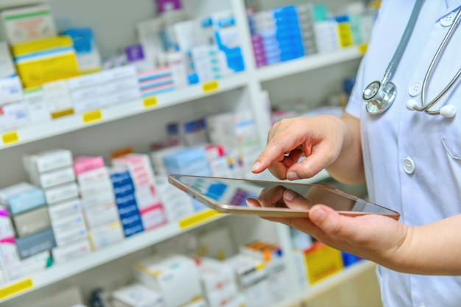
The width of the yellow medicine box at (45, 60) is 0.3 feet.
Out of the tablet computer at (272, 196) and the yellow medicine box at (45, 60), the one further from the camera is the yellow medicine box.
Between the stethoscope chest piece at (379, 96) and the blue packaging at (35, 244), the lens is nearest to the stethoscope chest piece.
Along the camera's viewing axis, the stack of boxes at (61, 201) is 4.5 feet out.
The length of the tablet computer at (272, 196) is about 0.9 feet.
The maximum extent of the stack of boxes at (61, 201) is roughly 0.6 feet.
